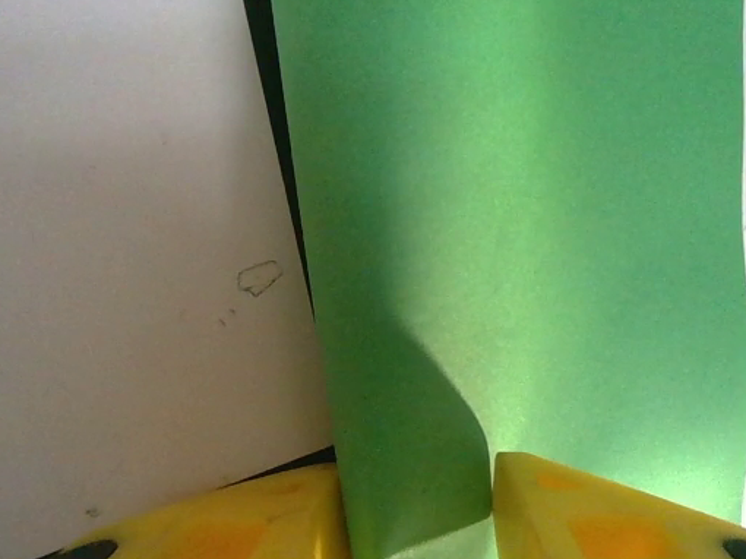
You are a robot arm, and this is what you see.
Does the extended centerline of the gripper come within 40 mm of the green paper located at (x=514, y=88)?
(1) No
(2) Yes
(1)
